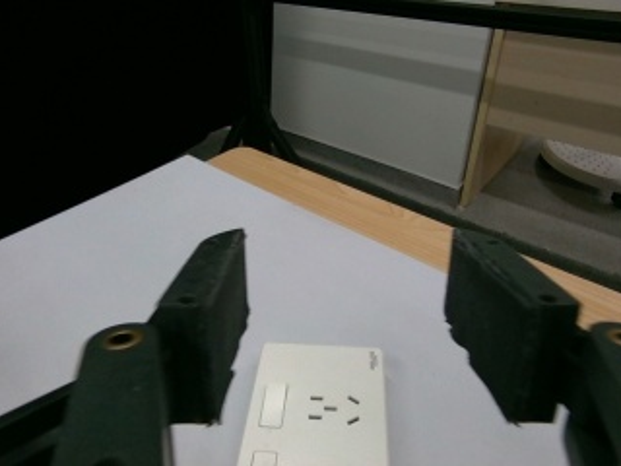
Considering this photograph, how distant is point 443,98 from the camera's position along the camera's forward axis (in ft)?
4.620

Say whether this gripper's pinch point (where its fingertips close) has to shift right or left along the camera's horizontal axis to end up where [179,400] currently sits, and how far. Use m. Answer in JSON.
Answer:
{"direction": "left", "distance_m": 0.032}

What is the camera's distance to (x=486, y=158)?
153.6 cm

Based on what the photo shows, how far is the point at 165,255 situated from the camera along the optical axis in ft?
1.388

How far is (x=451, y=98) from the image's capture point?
1393mm

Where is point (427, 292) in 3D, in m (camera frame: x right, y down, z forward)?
(0.103, 0.052, 0.370)

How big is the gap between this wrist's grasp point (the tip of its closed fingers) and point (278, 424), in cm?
18.0

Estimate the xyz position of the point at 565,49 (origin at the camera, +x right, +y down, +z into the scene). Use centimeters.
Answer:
(70.2, -50.5, 114.8)

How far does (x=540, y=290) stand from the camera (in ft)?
0.239

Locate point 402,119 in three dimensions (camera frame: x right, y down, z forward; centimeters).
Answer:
(33.7, -41.6, 154.1)

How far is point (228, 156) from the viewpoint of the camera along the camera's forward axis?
63.4 centimetres

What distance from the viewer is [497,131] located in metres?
1.522

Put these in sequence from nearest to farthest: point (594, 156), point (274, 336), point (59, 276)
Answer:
point (274, 336) → point (59, 276) → point (594, 156)

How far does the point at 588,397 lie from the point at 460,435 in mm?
235

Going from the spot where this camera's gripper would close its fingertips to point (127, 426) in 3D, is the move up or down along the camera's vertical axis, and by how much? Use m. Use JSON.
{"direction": "down", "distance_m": 0.017}

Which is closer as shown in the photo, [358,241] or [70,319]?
[70,319]

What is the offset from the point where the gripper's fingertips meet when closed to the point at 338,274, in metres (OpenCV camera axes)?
(0.017, 0.032, 0.280)

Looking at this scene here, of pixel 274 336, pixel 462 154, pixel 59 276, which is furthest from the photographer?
pixel 462 154

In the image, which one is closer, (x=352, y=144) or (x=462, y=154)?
(x=462, y=154)

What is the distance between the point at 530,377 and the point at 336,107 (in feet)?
5.615

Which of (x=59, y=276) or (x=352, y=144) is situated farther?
(x=352, y=144)

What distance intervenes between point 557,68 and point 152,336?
1.418 m

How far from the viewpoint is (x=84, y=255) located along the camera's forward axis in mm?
427

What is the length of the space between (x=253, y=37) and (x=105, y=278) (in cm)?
118.9

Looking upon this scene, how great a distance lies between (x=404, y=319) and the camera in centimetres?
34.7

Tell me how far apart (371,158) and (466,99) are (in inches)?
17.79

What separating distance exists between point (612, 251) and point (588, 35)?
2.675ft
